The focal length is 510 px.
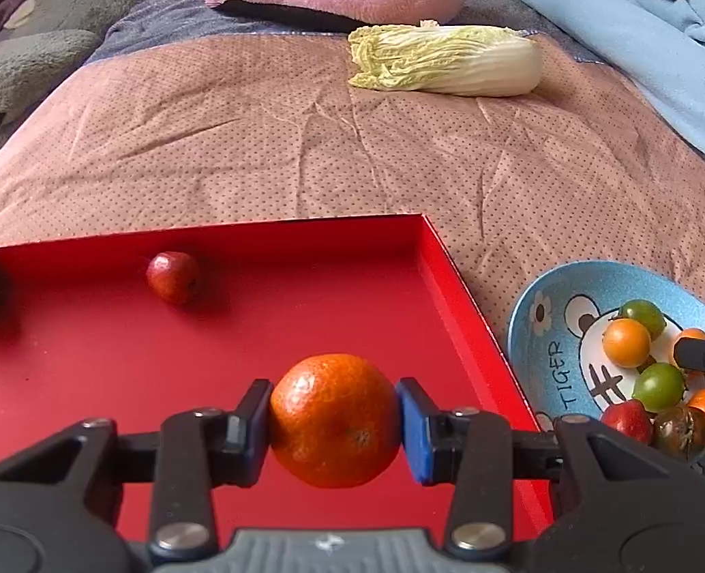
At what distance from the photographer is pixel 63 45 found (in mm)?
763

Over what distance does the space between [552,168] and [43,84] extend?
31.47 inches

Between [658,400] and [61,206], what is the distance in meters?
0.428

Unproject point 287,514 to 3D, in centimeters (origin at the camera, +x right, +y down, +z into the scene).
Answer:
(-2.8, 10.3, 21.1)

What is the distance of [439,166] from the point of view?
41.5 cm

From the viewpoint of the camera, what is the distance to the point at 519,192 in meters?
0.399

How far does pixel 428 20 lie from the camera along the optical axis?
1.841ft

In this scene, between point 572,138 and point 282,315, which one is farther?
point 572,138

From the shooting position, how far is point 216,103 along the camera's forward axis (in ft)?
1.464

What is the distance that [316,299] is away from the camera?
0.301 meters

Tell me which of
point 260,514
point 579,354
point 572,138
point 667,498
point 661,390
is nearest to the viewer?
point 667,498

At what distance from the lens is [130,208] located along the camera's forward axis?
33.8 centimetres

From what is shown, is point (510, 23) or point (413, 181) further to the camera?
point (510, 23)

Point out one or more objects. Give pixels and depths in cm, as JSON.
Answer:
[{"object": "red fruit", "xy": [174, 276], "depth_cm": 27.1}, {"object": "red tray", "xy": [50, 365], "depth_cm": 24.3}, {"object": "plate", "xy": [549, 317], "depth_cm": 30.9}, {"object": "orange mandarin", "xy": [333, 417], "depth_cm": 12.7}, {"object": "napa cabbage", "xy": [447, 59], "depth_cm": 47.8}, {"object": "grey plush", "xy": [4, 73], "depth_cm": 64.2}]

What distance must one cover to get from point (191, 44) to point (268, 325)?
0.407m

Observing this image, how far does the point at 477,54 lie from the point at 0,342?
0.493m

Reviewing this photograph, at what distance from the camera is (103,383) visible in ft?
0.795

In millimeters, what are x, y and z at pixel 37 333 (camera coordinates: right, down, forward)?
(-183, 29, 255)
